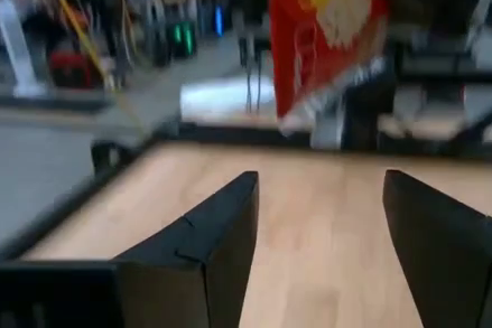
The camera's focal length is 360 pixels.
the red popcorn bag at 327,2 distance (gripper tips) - 10.3 cm
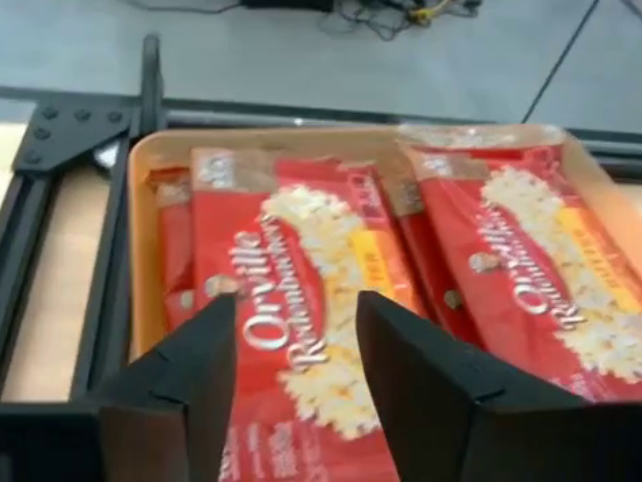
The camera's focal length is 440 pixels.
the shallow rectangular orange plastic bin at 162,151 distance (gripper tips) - 15.0 cm
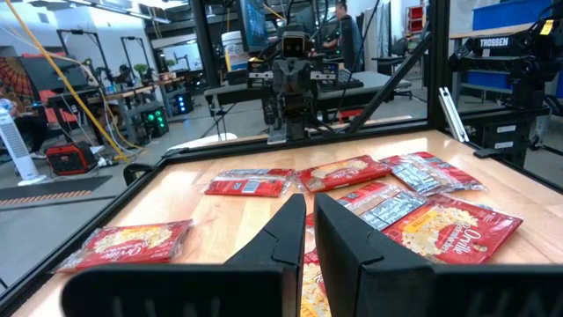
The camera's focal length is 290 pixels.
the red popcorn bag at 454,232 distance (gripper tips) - 31.5 cm
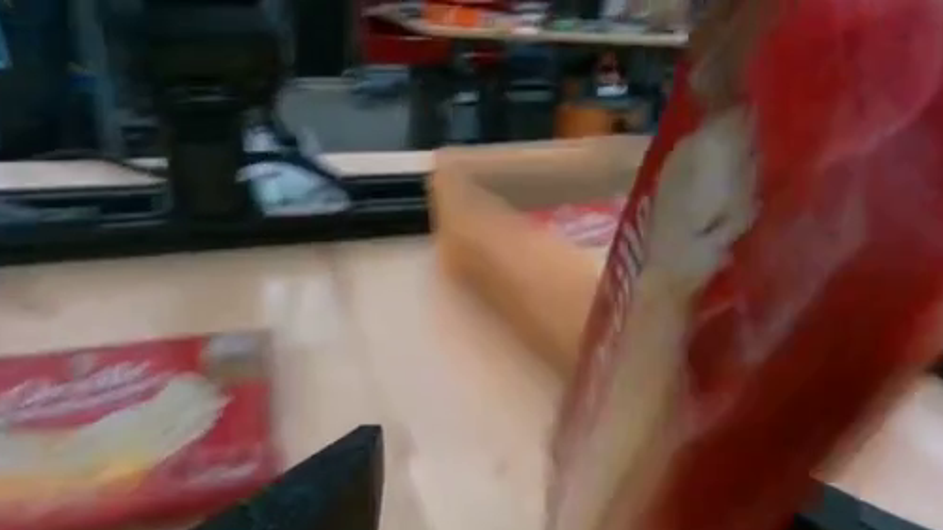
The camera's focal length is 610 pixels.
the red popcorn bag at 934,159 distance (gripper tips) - 7.6 cm
